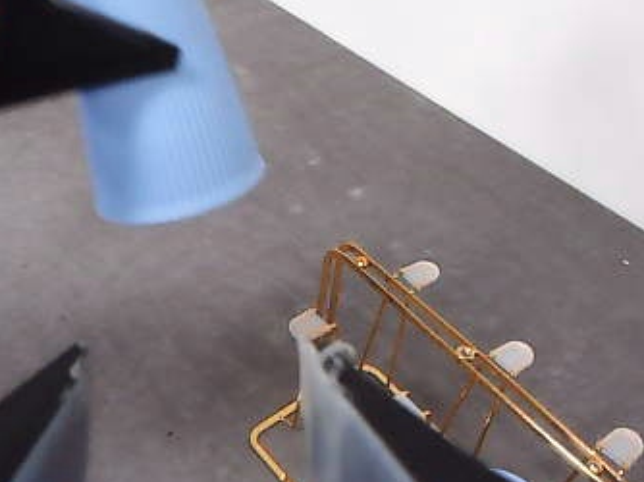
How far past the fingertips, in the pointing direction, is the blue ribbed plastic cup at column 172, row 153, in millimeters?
271 millimeters forward.
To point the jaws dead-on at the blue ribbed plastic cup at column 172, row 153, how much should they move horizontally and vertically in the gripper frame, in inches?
It's 0.7 inches left and 2.0 inches down in the gripper's frame.
